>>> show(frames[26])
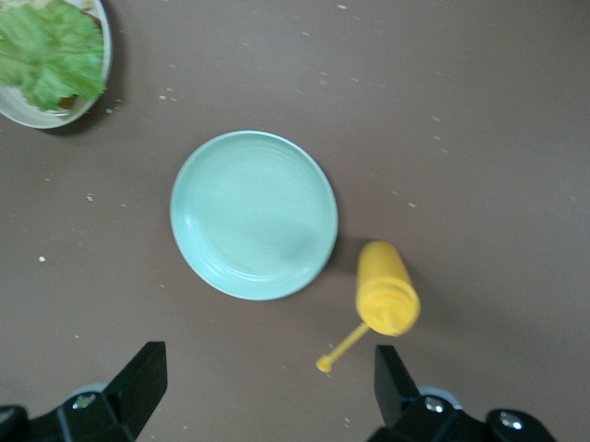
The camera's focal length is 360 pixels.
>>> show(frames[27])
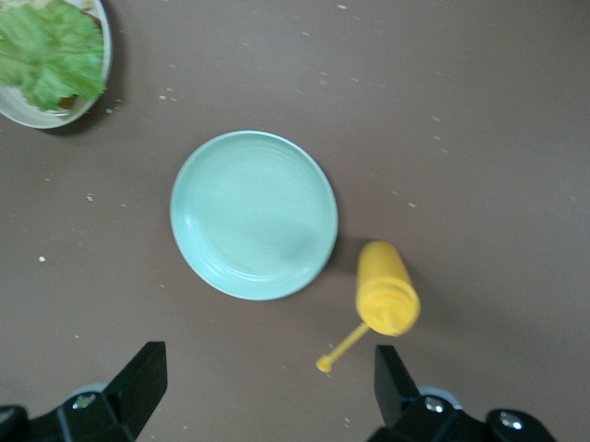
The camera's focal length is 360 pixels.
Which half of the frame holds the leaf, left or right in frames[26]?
Left

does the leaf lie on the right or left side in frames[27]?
Left

